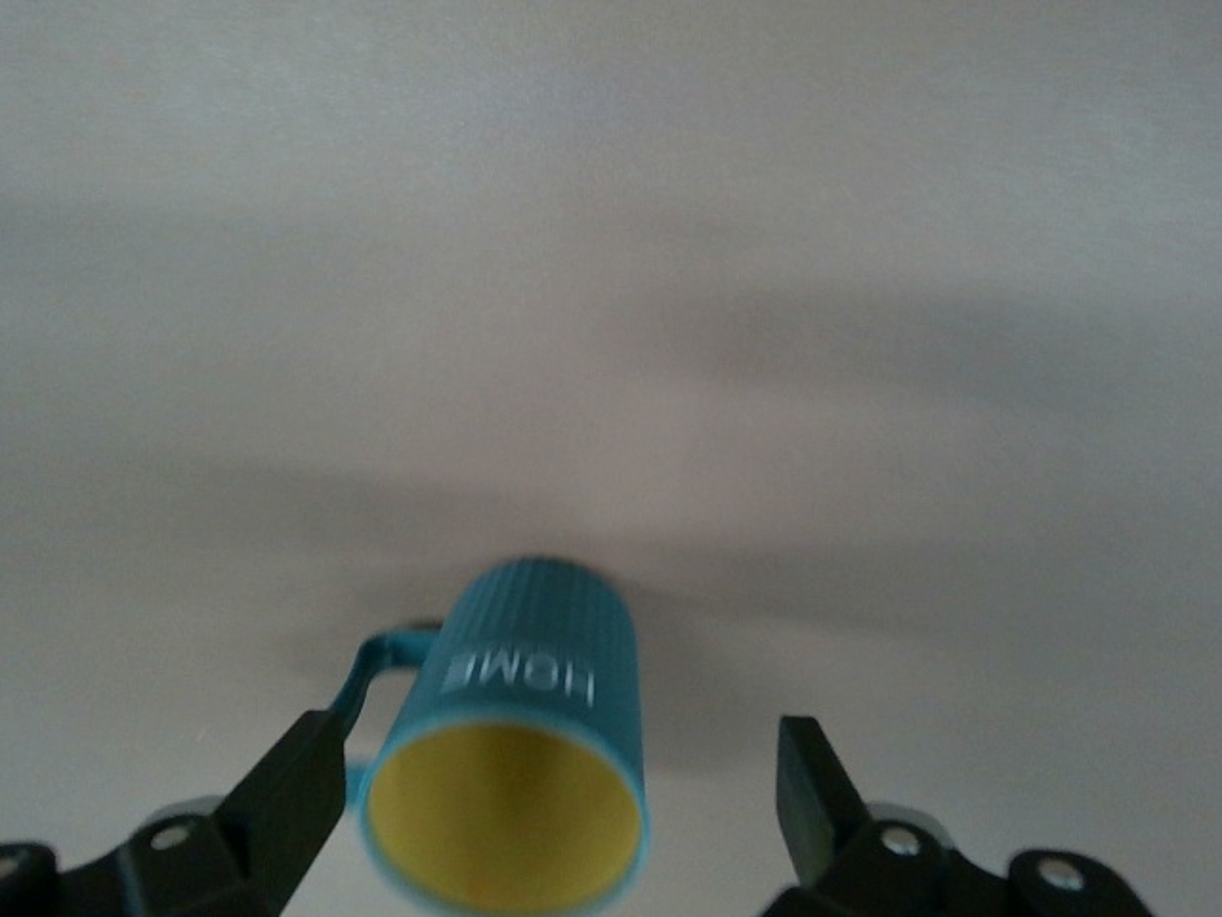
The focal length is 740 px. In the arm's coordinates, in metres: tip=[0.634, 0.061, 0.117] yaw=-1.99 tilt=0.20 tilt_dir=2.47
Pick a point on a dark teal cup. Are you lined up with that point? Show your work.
Dark teal cup: pixel (537, 721)
Going straight down, the gripper lands at: (599, 520)
Error right in the image ≈ -0.013 m
Error up in the image ≈ -0.023 m
Image right, in the arm's axes = (cos(yaw), sin(yaw)) = (cos(-1.99), sin(-1.99)) = (-0.407, -0.913)
Image up, in the arm's axes = (-sin(yaw), cos(yaw)) = (0.913, -0.407)
Move = error right × image right + error up × image up = -0.013 × (-0.407, -0.913) + (-0.023) × (0.913, -0.407) = (-0.016, 0.021) m
Goal = tip + move = (0.634, 0.061) + (-0.016, 0.021) = (0.618, 0.082) m
Distance to move = √((-0.016)² + 0.021²) = 0.026 m
Lined up (within 0.02 m)? 0.026 ≥ 0.02, so no
